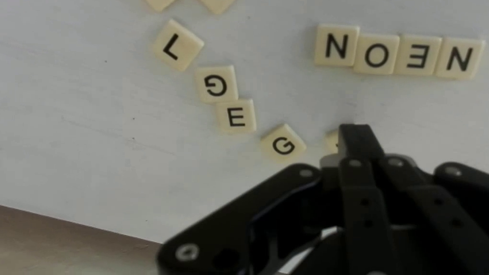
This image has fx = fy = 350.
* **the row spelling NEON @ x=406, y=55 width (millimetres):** 18
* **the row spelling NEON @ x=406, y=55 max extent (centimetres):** 7.6
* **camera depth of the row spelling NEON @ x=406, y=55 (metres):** 0.162
